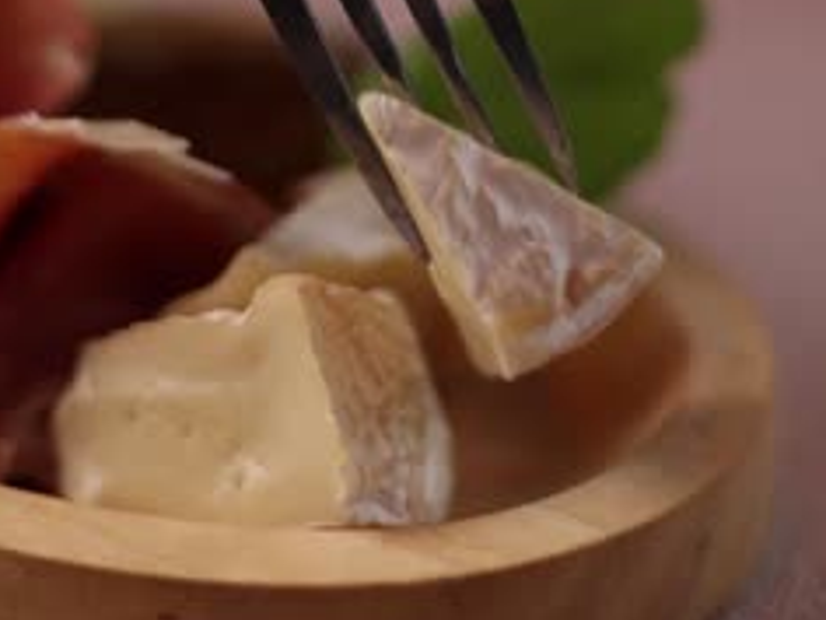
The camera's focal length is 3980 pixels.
distance camera the cheese wedge on fork seen at 509,243
Tell me briefly. It's 388 mm away.
Between the camembert cheese slice seen at 260,415 and the green leaf seen at 582,64, which is at greater depth? Tell me briefly. The more distant is the green leaf.
From where this photo was taken, how far away is the spot at pixel 180,215? Tell me briefly. Close to 423 mm.
